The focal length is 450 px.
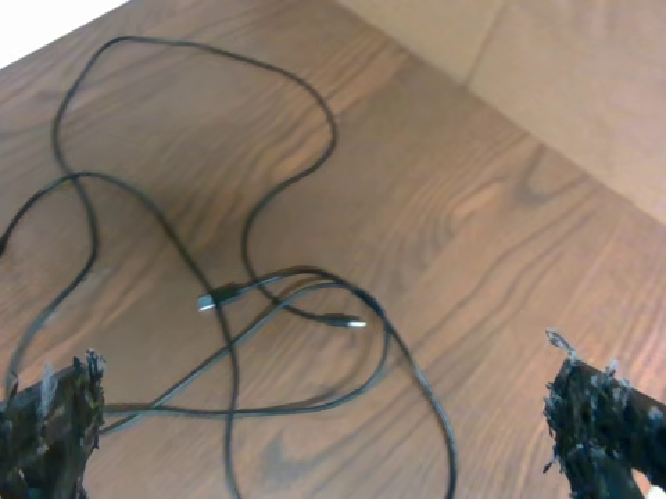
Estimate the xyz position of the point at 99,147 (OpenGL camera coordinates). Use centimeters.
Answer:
(-26.2, 11.4, -49.2)

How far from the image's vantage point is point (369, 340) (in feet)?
1.407

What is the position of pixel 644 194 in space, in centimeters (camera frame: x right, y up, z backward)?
(34.5, 6.1, -50.8)

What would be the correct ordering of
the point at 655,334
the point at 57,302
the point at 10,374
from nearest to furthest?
the point at 10,374 → the point at 57,302 → the point at 655,334

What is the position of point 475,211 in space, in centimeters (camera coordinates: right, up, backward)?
(15.6, 4.2, -50.1)

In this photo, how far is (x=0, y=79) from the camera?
0.519 metres

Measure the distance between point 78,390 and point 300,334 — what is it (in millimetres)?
342

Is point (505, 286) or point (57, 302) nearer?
point (57, 302)

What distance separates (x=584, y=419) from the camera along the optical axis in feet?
0.257

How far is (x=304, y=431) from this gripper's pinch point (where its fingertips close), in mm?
319

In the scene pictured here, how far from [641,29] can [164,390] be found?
1.738ft

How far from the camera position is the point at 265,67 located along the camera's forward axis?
1.860 feet

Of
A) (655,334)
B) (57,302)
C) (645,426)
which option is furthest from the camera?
(655,334)

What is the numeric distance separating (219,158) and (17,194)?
214mm

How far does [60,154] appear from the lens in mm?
484

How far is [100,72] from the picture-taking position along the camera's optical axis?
0.538 meters

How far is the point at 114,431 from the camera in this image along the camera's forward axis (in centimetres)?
37.3

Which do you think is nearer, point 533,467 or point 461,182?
point 533,467

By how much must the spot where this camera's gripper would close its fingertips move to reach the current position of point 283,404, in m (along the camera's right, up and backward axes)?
(-0.040, -0.102, -0.302)

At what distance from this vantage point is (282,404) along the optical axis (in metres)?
0.396

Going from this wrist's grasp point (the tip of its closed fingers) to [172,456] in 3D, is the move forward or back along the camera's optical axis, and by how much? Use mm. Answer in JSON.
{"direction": "forward", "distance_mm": 275}

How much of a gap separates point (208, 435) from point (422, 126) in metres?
0.411

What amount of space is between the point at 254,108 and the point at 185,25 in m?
0.171

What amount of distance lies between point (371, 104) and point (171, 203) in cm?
26.7

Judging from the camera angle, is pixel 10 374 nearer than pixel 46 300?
Yes

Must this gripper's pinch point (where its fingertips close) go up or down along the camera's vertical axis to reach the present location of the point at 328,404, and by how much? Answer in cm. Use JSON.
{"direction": "down", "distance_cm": 10.3}

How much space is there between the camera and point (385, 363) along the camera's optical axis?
1.380 ft
